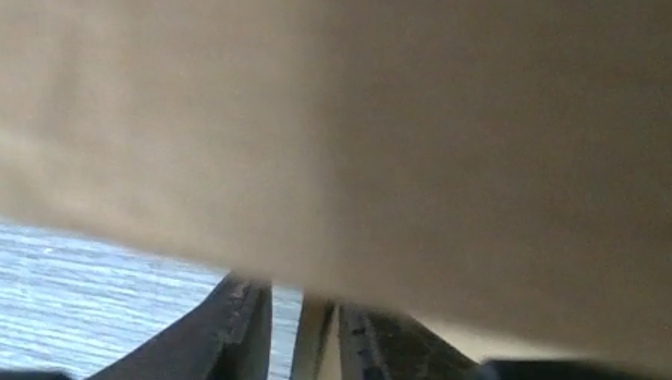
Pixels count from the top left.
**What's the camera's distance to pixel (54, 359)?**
17.9 cm

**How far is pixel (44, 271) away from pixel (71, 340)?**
2.1 cm

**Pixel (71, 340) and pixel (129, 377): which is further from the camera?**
Pixel (71, 340)

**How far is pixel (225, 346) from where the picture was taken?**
9.1 cm

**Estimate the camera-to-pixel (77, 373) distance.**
17.9 cm

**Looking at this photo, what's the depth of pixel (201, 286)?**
16.6 cm

